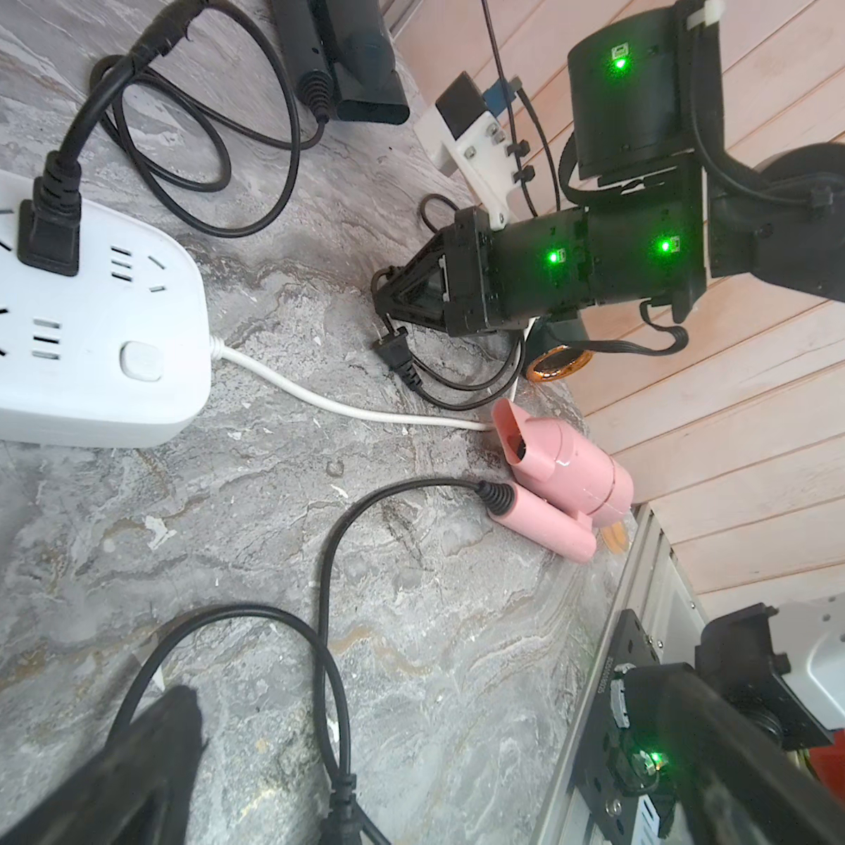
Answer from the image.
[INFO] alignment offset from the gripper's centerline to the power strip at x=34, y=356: left: 14.1 cm, up: 3.5 cm
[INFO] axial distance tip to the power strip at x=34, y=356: 9.9 cm
